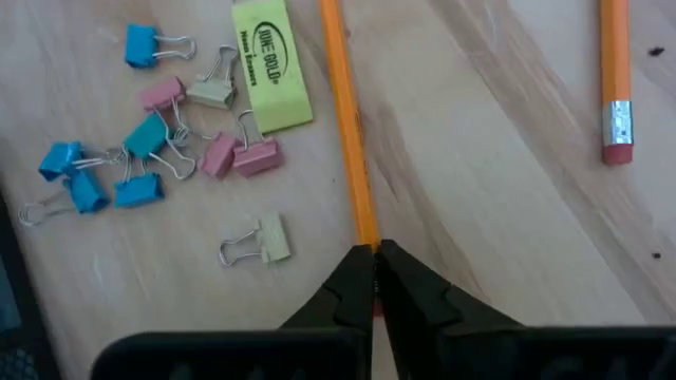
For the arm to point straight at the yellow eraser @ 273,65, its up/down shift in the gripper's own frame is 0.056 m up.
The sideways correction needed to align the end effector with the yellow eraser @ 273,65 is 0.026 m to the left.
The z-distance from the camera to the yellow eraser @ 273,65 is 0.080 m.
